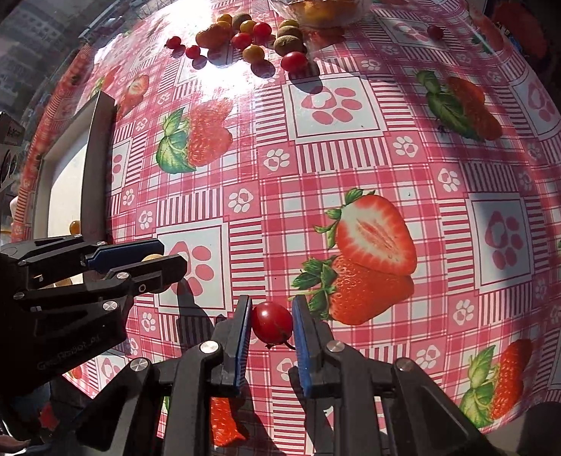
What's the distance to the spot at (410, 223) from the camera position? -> Roughly 0.140m.
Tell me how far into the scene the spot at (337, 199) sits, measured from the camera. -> Roughly 0.156m.
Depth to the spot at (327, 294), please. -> Roughly 0.146m.
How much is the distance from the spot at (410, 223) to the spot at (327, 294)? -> Roughly 0.074m.
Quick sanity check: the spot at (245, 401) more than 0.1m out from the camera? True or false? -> True.
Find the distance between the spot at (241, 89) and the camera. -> Roughly 0.194m.
